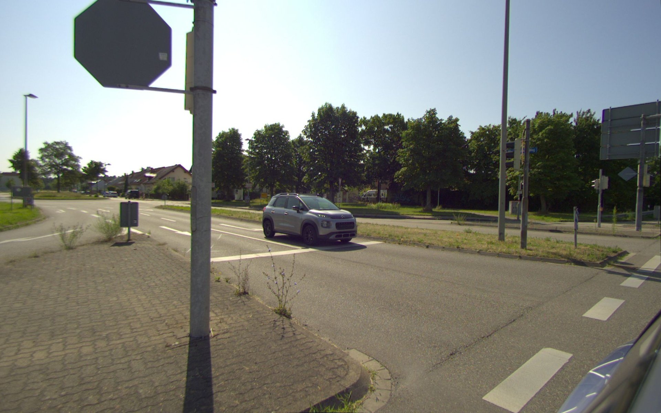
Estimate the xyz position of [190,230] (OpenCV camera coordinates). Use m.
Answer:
(-5.76, 1.16, 14.57)

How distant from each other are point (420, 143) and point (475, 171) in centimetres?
2058

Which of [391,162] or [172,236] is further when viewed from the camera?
[391,162]

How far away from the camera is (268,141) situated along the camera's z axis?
47.2m

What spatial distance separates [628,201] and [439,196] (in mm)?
27104

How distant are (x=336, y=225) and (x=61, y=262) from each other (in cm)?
689

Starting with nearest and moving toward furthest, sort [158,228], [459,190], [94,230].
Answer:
1. [94,230]
2. [158,228]
3. [459,190]

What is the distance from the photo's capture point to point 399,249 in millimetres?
9898

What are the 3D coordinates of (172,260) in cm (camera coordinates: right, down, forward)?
(-336, 121, 749)

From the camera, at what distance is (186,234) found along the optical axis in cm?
1312

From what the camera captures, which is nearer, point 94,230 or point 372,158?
point 94,230

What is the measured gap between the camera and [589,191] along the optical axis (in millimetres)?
39524

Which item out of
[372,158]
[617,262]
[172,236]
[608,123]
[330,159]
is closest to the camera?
[617,262]

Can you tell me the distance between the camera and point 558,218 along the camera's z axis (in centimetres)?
2770

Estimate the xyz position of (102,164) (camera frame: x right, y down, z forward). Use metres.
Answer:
(-43.52, -7.19, 66.61)

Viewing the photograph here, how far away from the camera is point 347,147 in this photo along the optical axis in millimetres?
36978

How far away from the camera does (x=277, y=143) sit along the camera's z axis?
44434 millimetres

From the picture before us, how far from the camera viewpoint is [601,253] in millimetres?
8835

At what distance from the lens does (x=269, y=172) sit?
146ft

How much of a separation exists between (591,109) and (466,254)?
44.6 meters

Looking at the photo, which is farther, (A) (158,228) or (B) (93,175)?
(B) (93,175)

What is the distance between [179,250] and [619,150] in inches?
904

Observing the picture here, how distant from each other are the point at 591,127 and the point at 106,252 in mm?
51546
